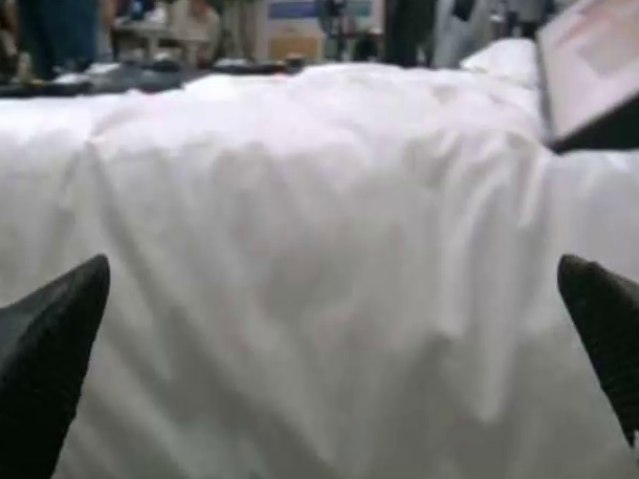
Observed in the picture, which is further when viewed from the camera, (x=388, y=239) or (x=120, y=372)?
(x=120, y=372)

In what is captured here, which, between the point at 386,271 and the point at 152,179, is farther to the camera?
the point at 152,179

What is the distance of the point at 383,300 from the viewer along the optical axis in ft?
1.02

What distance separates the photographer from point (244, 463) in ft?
1.14

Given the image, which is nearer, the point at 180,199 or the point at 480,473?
the point at 480,473

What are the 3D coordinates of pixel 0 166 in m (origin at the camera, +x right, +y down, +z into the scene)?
(-0.267, -0.046, 0.410)

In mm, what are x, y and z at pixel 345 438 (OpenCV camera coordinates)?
(16, 95, 323)

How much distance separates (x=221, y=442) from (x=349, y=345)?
0.11 metres

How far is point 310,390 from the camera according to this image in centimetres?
32.6

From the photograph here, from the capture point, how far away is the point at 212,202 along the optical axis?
13.75 inches

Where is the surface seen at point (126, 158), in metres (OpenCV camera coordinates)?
(-0.145, -0.045, 0.375)

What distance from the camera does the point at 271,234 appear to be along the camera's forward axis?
334 mm

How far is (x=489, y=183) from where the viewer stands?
11.98 inches

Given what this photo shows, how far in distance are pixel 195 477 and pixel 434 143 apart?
0.24 m

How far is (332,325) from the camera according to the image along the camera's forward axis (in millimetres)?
320

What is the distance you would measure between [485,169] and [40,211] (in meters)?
0.33

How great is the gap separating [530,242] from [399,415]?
0.11 meters

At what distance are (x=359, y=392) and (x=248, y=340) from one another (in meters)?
0.08

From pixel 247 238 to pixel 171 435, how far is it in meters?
0.13

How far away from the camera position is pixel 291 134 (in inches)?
13.59

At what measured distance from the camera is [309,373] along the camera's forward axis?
32.6 centimetres
